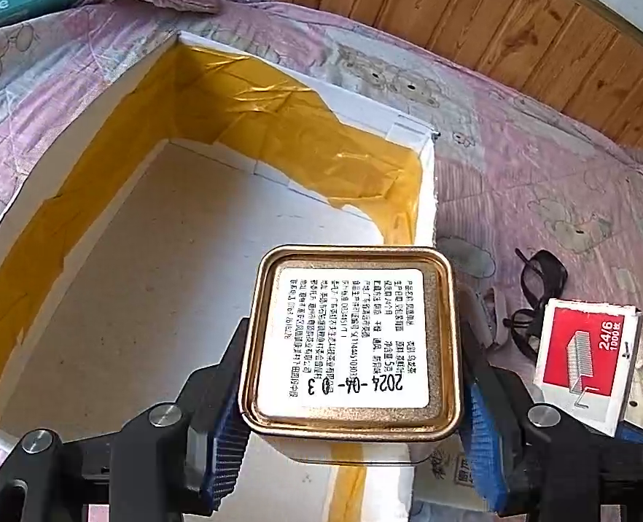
Question: The red staple box at pixel x=587, y=353 is it farther from camera than the spot at x=447, y=463? Return a boolean.
Answer: false

Question: What's the as-the-crow-flies distance from the gold tin at pixel x=350, y=340 to the red staple box at pixel x=587, y=353?
Answer: 9.8 centimetres

Question: quick q: the gold tin at pixel x=350, y=340 under 20 centimetres from the cam? Return a boolean.
Answer: true

Question: Depth to the pink bed at pixel x=609, y=186, please.
Answer: It's about 63.0 centimetres away.

Question: The spot at x=463, y=235 — depth?
Answer: Depth: 44.9 centimetres.

Question: Find the depth of the spot at x=297, y=197.
Answer: I'd estimate 41.0 centimetres.

Question: Does the spot at x=621, y=157 appear deeper in the image than the spot at x=16, y=103? Return a boolean.
Answer: true

Question: Depth estimate for the spot at x=246, y=313, please.
Answer: About 33.1 centimetres from the camera.

